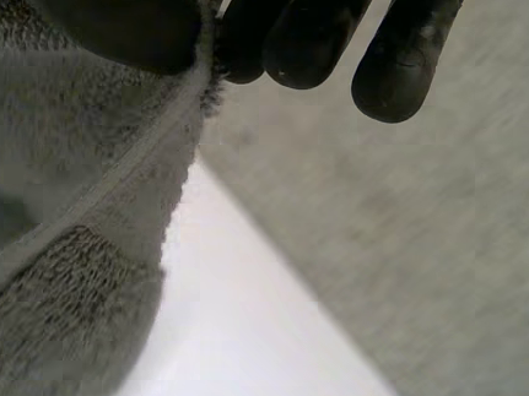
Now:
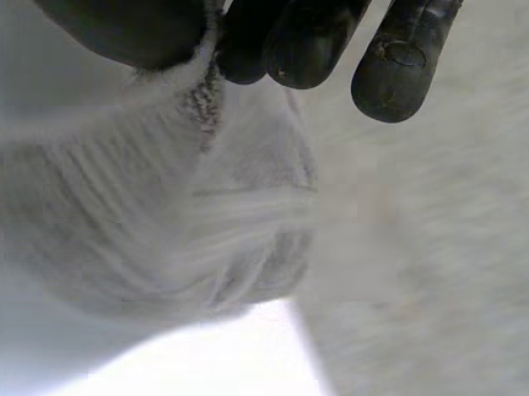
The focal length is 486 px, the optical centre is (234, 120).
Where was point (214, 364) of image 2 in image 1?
[224, 317]
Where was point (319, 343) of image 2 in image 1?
[314, 285]
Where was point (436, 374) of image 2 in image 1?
[413, 277]
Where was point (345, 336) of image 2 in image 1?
[333, 272]
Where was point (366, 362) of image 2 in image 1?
[356, 287]
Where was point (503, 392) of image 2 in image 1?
[468, 273]
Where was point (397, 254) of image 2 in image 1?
[354, 189]
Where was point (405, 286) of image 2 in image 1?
[369, 213]
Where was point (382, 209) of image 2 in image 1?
[331, 155]
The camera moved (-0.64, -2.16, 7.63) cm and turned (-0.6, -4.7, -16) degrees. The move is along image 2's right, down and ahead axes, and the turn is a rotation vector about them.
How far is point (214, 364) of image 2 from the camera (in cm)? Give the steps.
Match in image 1: (224, 317)
Lens distortion: small
Without the rotation = (224, 317) rotated by (0.6, 4.7, 16) degrees = (210, 306)
Disparity in y = 306 - 364 = -58 px
Pixels from centre = 306 - 120 = 186 px
Depth = (focal length × move down - pixels from centre × move ahead) / disparity = (486 × (-2.16) - 186 × 7.63) / (-58) = (-1049.76 - 1419.18) / (-58) = -2468.94 / (-58) = 42.6 cm
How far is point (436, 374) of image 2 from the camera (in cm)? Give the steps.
Match in image 1: (413, 277)
Lens distortion: small
Without the rotation = (413, 277) rotated by (0.6, 4.7, 16) degrees = (407, 326)
Disparity in y = 326 - 374 = -48 px
Pixels from centre = 326 - 120 = 206 px
Depth = (focal length × move down - pixels from centre × move ahead) / disparity = (486 × (-2.16) - 206 × 7.63) / (-48) = (-1049.76 - 1571.78) / (-48) = -2621.54 / (-48) = 54.6 cm
